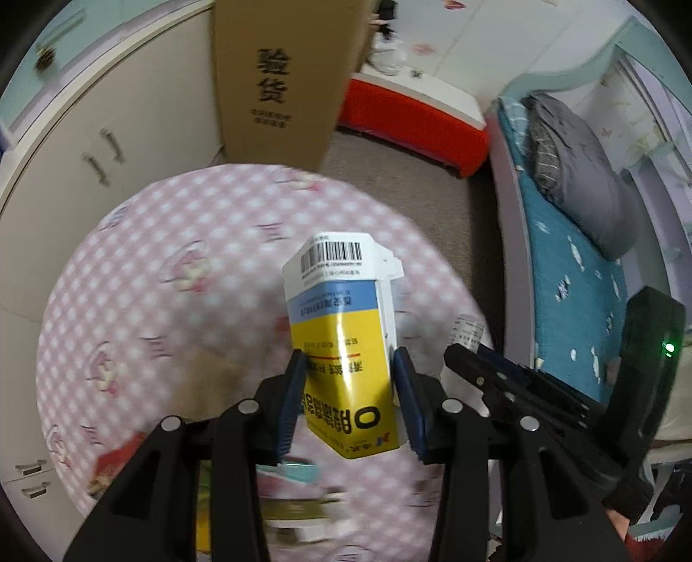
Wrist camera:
Of the surface at (x=406, y=91) and the surface at (x=150, y=273), the one nearer the lens is the surface at (x=150, y=273).
Of the surface at (x=280, y=427) and the surface at (x=234, y=243), the one nearer the lens is the surface at (x=280, y=427).
Of the surface at (x=552, y=154) and the surface at (x=209, y=336), the one nearer the lens is the surface at (x=209, y=336).
The depth of the surface at (x=334, y=499) is 7 inches.
The surface at (x=334, y=499) and the surface at (x=234, y=243) are 10 inches apart.
The real-world distance between the surface at (x=406, y=91) and the surface at (x=209, y=336) is approximately 49 inches.
